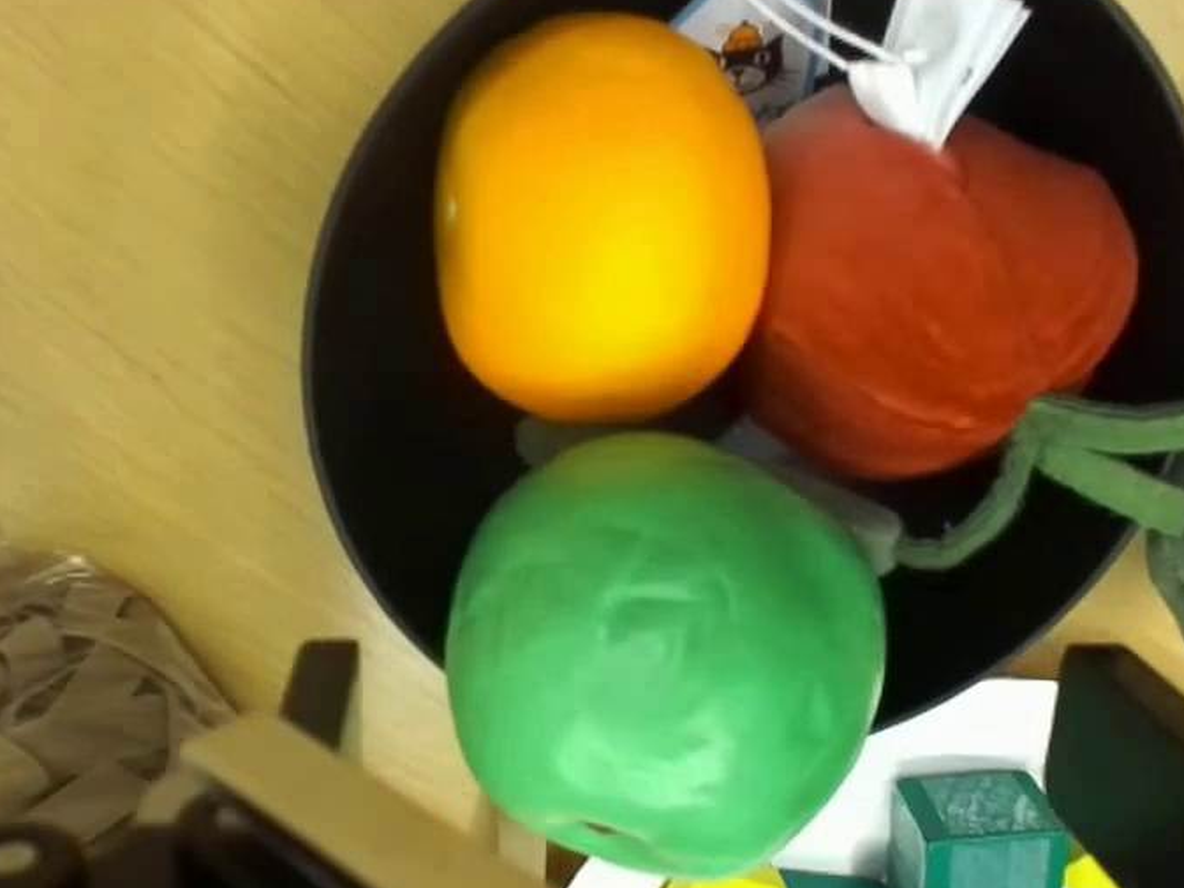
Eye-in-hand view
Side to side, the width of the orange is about 2.4 inches.
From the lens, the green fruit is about 7.8 inches away.
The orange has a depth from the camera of 8.6 inches.
